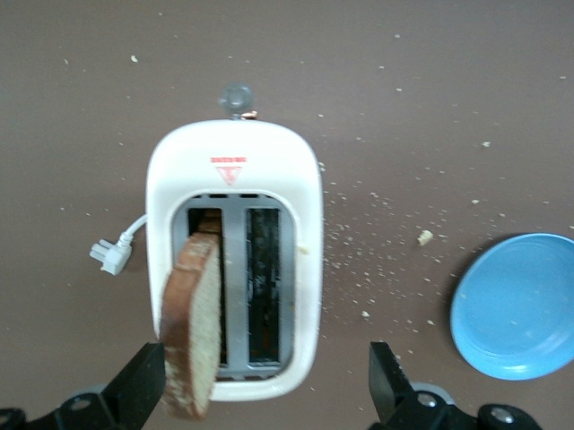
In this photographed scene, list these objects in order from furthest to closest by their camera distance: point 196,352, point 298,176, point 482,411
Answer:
point 298,176 > point 196,352 > point 482,411

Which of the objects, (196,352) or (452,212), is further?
(452,212)

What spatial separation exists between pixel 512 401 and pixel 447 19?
508mm

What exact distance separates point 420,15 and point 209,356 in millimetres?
401

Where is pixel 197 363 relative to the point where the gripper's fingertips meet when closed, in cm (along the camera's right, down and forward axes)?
(-4.5, 2.5, 4.4)

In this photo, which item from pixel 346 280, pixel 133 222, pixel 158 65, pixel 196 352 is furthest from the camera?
pixel 346 280

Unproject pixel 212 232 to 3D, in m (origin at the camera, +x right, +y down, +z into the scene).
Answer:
(-0.060, 0.010, 0.267)

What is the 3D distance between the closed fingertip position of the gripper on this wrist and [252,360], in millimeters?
133

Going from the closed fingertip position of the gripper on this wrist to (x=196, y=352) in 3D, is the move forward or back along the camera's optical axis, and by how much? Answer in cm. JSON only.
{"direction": "forward", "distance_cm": 4.1}

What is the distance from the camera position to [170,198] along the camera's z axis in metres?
0.241

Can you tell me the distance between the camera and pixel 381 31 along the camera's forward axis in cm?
38.0

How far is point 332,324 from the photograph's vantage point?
0.446 metres

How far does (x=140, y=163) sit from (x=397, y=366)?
35.8 centimetres

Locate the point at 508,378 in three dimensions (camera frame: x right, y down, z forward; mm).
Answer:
(284, 208, 449)

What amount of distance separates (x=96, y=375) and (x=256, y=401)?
0.687 feet

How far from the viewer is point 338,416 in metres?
0.474

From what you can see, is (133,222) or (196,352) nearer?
(196,352)

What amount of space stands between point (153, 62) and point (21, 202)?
0.724ft

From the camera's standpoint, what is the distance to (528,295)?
1.458 feet

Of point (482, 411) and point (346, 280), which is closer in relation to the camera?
point (482, 411)

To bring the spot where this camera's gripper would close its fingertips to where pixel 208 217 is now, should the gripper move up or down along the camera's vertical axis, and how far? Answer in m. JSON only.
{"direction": "up", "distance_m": 0.064}

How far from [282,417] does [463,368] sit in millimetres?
256

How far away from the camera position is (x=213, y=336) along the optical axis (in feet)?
0.815

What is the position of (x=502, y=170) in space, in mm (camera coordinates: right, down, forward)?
(258, -59, 418)

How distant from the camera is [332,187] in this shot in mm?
411

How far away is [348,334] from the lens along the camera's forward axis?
1.477 ft

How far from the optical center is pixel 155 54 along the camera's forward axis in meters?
0.372
